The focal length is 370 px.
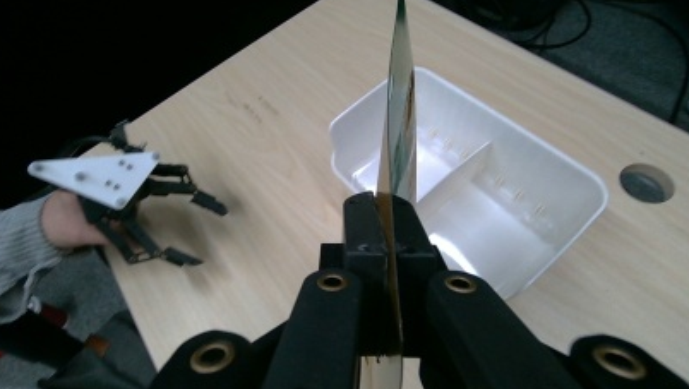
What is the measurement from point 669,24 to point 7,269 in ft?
6.44

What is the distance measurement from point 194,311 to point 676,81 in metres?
1.61

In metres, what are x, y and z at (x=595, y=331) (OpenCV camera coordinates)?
(0.227, 0.124, 0.339)

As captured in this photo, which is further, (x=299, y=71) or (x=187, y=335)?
(x=299, y=71)

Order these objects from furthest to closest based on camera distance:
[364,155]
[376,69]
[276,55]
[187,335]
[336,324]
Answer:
[276,55] → [376,69] → [364,155] → [187,335] → [336,324]

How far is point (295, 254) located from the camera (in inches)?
16.49

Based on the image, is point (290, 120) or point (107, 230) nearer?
point (107, 230)

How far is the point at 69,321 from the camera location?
1.07 metres

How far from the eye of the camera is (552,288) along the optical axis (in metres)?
0.36

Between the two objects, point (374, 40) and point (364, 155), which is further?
point (374, 40)

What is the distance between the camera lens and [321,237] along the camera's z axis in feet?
1.39

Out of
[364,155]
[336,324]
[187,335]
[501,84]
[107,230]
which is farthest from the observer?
[501,84]

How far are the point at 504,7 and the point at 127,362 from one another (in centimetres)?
159.9

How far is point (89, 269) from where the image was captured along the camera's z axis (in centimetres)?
114.4

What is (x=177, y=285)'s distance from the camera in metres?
0.42

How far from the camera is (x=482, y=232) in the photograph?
396mm

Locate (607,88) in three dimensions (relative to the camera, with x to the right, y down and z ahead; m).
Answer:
(0.905, -0.366, 1.288)

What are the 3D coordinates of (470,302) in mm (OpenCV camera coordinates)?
(21, 18, 64)

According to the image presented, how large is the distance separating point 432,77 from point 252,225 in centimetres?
26.4

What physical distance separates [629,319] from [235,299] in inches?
15.04

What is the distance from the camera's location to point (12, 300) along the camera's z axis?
1.356 feet

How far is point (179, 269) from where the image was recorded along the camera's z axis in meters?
0.43

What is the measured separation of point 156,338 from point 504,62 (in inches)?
21.60
